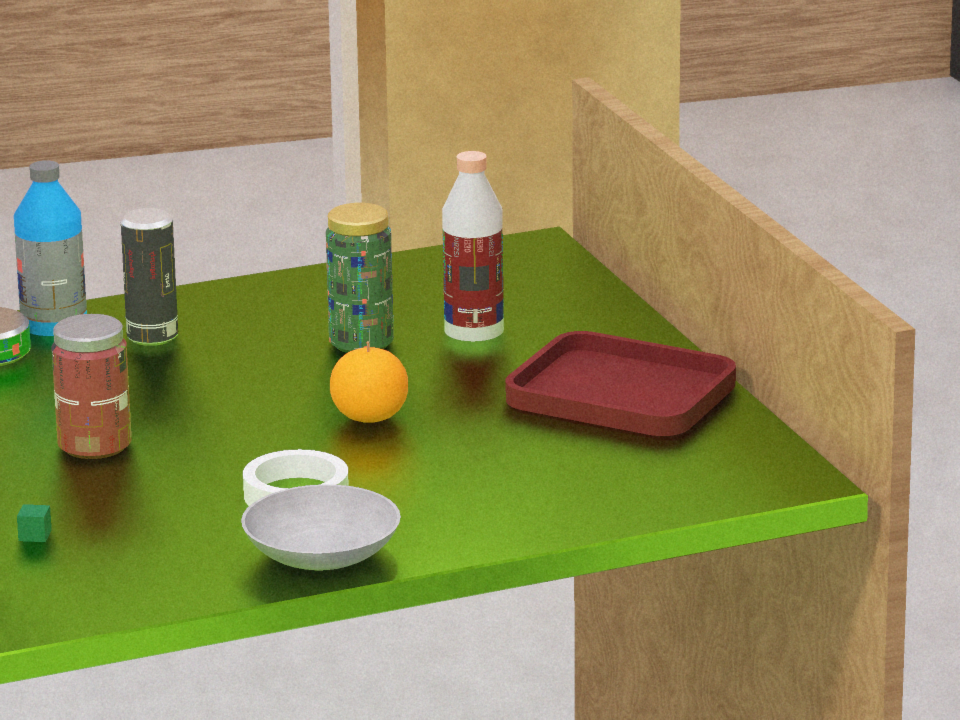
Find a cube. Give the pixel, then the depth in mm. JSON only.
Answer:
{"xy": [34, 523], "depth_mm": 3468}

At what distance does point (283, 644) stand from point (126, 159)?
1888mm

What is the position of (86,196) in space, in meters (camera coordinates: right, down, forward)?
(-0.676, -0.281, 6.521)

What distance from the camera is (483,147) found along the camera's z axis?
5534 mm

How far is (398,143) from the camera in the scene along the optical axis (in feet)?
17.983

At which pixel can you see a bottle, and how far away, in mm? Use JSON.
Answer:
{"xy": [49, 252], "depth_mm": 3886}

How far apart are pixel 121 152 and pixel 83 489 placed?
316.3 centimetres

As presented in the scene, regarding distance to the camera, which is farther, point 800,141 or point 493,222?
point 800,141

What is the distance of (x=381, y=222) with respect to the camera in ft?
12.533

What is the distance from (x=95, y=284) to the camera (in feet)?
20.179

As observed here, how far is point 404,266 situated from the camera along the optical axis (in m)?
4.087

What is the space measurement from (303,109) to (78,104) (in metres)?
0.403

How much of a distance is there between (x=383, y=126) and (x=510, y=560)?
2.124m

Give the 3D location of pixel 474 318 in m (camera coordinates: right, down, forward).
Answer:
(-0.006, -0.042, 3.884)

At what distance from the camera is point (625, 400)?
3.744m

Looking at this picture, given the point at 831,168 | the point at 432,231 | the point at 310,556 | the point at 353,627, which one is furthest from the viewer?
the point at 831,168

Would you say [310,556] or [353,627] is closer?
[310,556]

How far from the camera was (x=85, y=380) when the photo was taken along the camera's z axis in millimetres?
3602

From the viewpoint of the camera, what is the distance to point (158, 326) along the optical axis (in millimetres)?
3884
